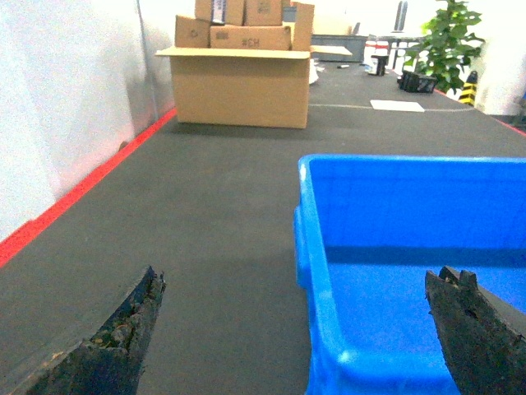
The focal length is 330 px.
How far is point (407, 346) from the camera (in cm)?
40.6
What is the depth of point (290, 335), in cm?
42.2
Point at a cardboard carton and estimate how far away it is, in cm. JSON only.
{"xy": [236, 37], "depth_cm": 105.7}
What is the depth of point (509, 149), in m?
1.034
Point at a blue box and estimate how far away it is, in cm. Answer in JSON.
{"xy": [380, 220], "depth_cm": 52.7}
